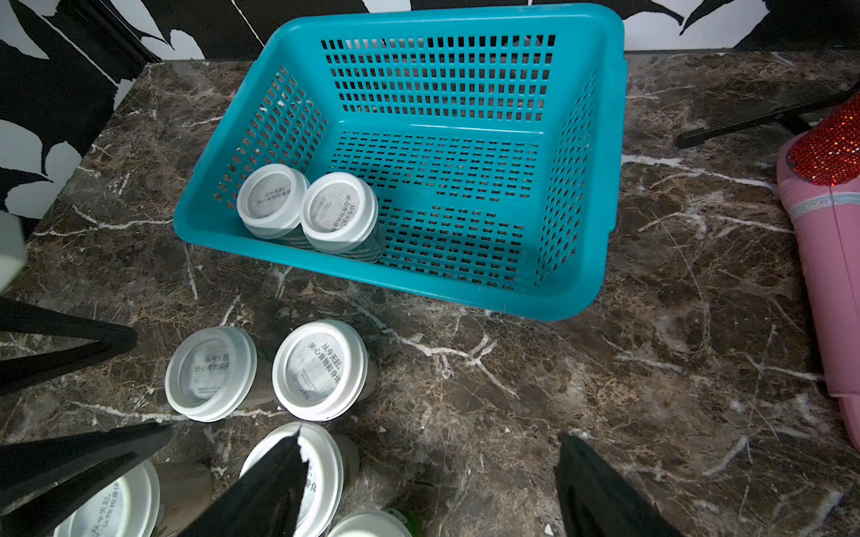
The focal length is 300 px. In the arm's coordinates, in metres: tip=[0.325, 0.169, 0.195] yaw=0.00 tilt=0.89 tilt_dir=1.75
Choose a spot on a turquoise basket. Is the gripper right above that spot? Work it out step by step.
Turquoise basket: pixel (419, 288)
Going straight down, the gripper lands at: (472, 428)
Offset right in the picture ≈ -0.022 m
Offset up in the picture ≈ 0.081 m
Picture right, in the arm's axes = (cos(yaw), sin(yaw)) = (cos(0.00), sin(0.00)) = (1.000, 0.000)
Picture up, in the arm's axes = (-sin(yaw), cos(yaw)) = (0.000, 1.000)
Move = offset right × picture right + offset up × picture up = -0.022 × (1.000, 0.000) + 0.081 × (0.000, 1.000) = (-0.022, 0.081) m
Goal = tip + move = (0.325, 0.169) + (-0.022, 0.081) = (0.303, 0.250) m
Distance to move = √((-0.022)² + 0.081²) = 0.084 m
Lined up (within 0.02 m)? 0.084 ≥ 0.02, so no
